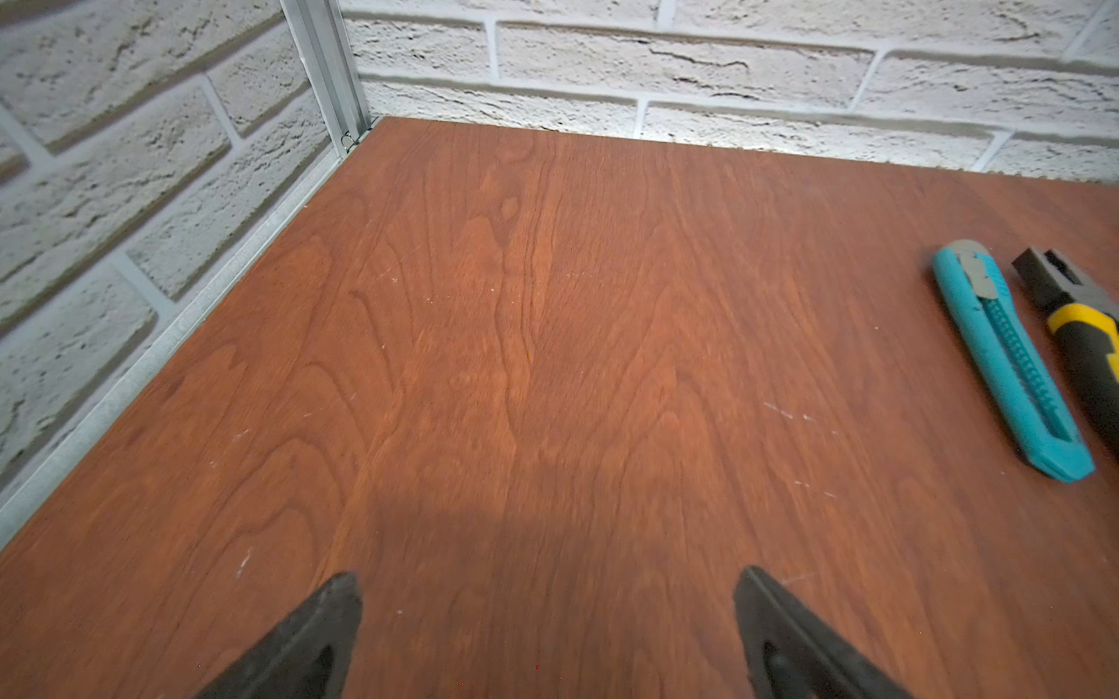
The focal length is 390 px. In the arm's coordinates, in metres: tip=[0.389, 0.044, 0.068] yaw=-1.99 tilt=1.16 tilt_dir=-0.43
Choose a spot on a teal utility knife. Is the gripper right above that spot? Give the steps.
Teal utility knife: pixel (969, 278)
Spot straight below the gripper: (550, 624)
Gap right in the picture ≈ 0.248 m
Gap up in the picture ≈ 0.160 m
Picture right, in the arm's axes = (cos(yaw), sin(yaw)) = (cos(-1.99), sin(-1.99)) = (-0.407, -0.913)
Picture up, in the arm's axes = (-sin(yaw), cos(yaw)) = (0.913, -0.407)
Move = gap right * picture right + gap up * picture up = 0.248 * (-0.407, -0.913) + 0.160 * (0.913, -0.407) = (0.045, -0.292) m
New position = tip + move = (0.389, 0.044) + (0.045, -0.292) = (0.434, -0.248) m
Distance to move = sqrt(0.045^2 + (-0.292)^2) = 0.295 m
Lined up (within 0.02 m)? 0.295 >= 0.02, so no
